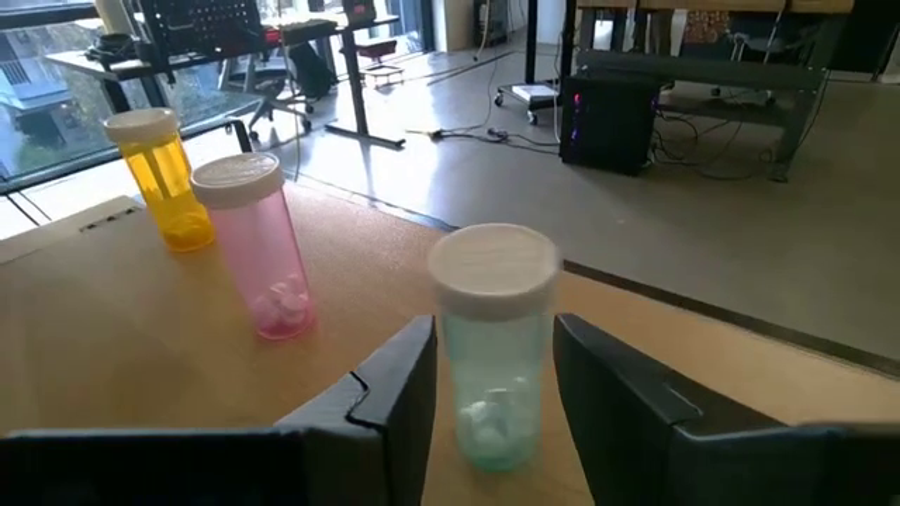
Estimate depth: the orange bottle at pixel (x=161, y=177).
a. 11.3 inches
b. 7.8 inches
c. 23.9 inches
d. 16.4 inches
b
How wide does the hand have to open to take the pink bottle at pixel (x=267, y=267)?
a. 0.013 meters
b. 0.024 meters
b
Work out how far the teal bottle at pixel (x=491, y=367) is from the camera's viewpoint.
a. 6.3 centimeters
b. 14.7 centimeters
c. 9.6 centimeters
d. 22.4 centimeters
c
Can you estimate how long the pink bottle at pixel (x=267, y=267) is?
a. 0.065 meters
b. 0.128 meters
a
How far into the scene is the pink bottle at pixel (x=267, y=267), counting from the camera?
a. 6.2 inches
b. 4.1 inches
a
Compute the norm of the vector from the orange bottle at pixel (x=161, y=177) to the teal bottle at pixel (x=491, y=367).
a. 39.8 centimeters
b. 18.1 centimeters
b
